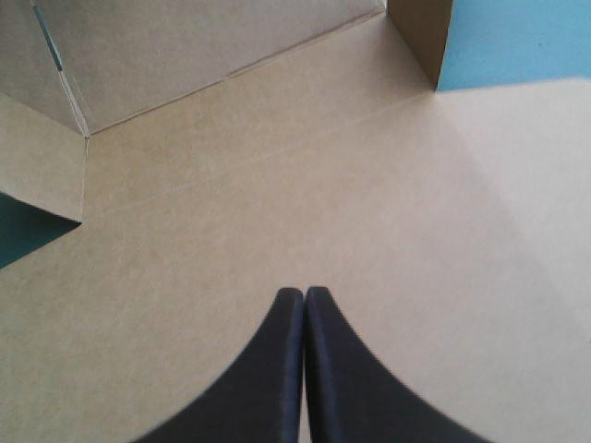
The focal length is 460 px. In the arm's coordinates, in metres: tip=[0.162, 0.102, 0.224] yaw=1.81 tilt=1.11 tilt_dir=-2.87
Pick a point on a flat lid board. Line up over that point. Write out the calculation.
Flat lid board: at (277, 184)
Where the gripper would land: below the image
Error right in the image ~ -0.024 m
Error up in the image ~ 0.182 m
Image right, in the arm's axes = (cos(yaw), sin(yaw)) = (cos(1.81), sin(1.81)) = (-0.237, 0.972)
Image up, in the arm's axes = (-sin(yaw), cos(yaw)) = (-0.972, -0.237)
Move = error right * image right + error up * image up = -0.024 * (-0.237, 0.972) + 0.182 * (-0.972, -0.237) = (-0.171, -0.066) m
New position = tip + move = (0.162, 0.102) + (-0.171, -0.066) = (-0.009, 0.036) m
Distance to move = sqrt((-0.171)**2 + (-0.066)**2) = 0.183 m
Lined up before moving (within 0.02 m)? 0.183 >= 0.02, so no
